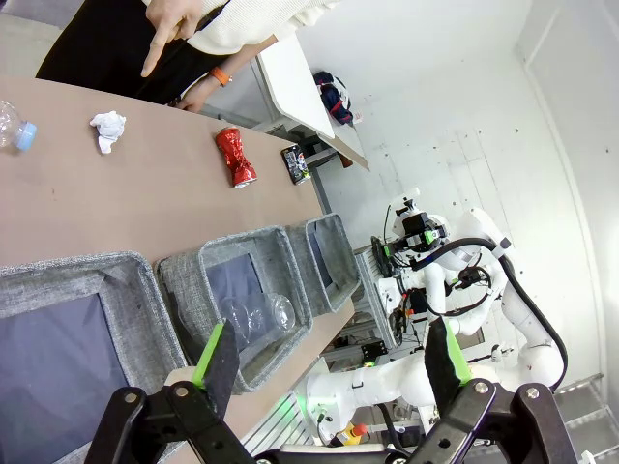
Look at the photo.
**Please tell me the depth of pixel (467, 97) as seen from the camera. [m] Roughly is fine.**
About 3.05 m

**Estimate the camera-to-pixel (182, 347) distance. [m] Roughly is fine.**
About 0.46 m

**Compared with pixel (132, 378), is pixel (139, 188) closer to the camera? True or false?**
False

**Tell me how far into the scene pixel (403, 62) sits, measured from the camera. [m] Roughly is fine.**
About 2.72 m

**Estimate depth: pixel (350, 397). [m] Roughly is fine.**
About 0.91 m

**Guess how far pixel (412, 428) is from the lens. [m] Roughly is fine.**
About 2.05 m

